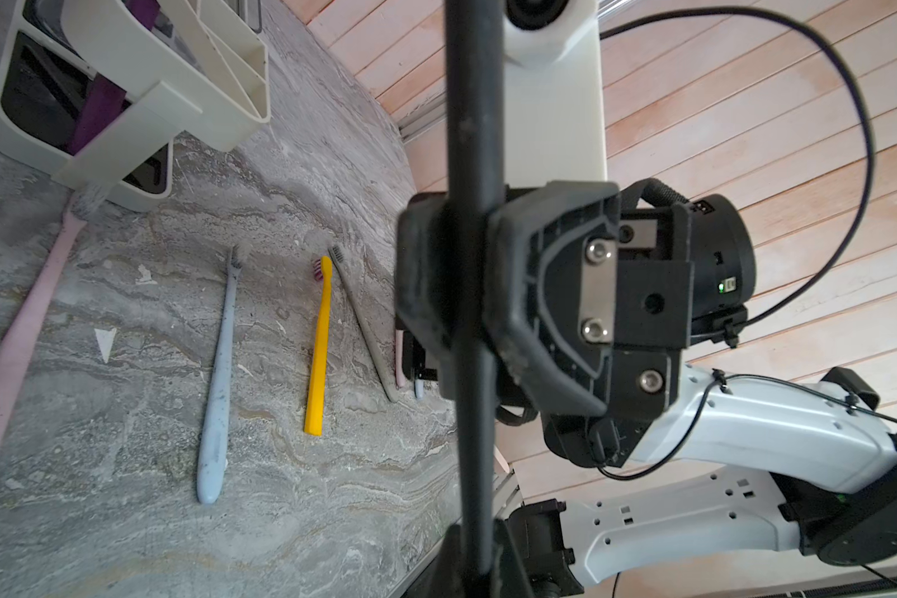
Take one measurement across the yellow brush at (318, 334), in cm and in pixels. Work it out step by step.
True span ≈ 17.2 cm
Edge pixels: (313, 434), (323, 256)
Apparent span = √((323 − 313)² + (434 − 256)²) = 178 px
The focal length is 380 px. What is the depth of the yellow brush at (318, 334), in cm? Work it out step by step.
Depth = focal length × true span ÷ apparent span = 380 × 17.2 ÷ 178 = 36.7 cm
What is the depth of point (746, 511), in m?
0.33
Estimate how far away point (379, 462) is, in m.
0.39
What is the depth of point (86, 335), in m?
0.20
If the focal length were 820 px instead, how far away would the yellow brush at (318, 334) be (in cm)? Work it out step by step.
Depth = focal length × true span ÷ apparent span = 820 × 17.2 ÷ 178 = 79.2 cm
